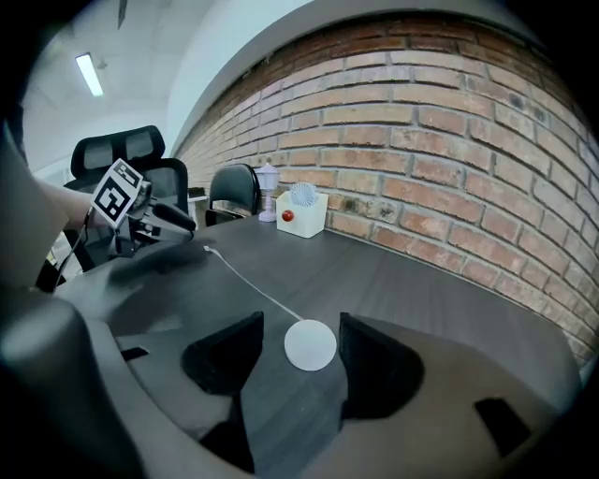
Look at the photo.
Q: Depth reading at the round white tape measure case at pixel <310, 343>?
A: 12.3 cm
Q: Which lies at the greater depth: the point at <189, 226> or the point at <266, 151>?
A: the point at <266, 151>
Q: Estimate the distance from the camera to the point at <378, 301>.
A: 18.3 cm
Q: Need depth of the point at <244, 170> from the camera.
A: 56.8 cm
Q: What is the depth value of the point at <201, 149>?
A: 94.7 cm
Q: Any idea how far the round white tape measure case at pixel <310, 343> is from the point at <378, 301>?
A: 12.3 cm
